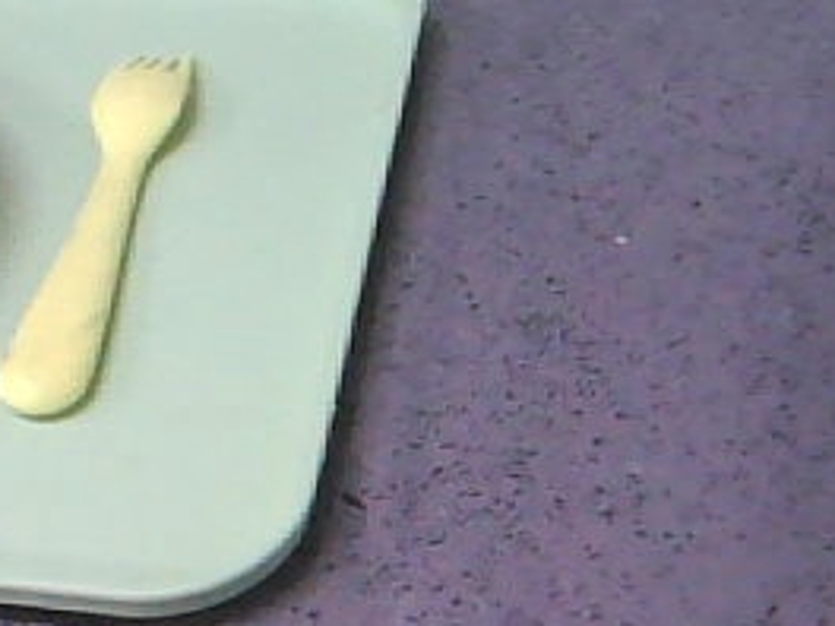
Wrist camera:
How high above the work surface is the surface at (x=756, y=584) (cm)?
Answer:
0.0cm
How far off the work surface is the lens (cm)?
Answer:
25.0cm
